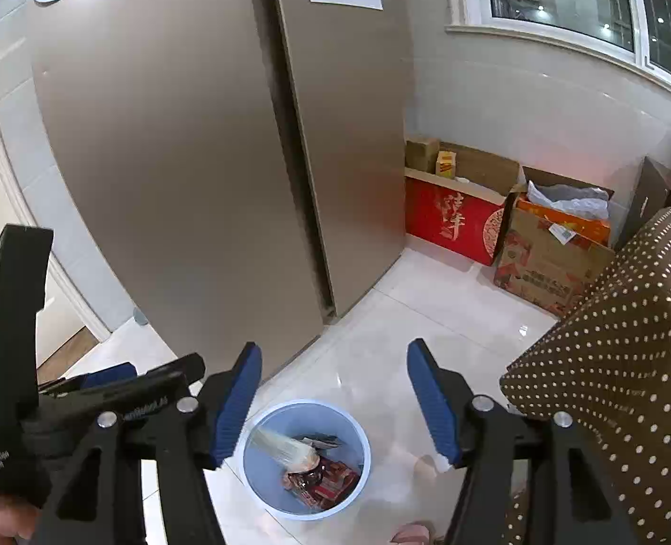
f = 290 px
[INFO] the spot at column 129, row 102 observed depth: 30 cm
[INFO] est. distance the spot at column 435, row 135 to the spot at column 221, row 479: 150 cm
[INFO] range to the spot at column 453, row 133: 108 cm
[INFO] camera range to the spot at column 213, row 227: 51 cm
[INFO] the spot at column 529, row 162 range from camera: 91 cm
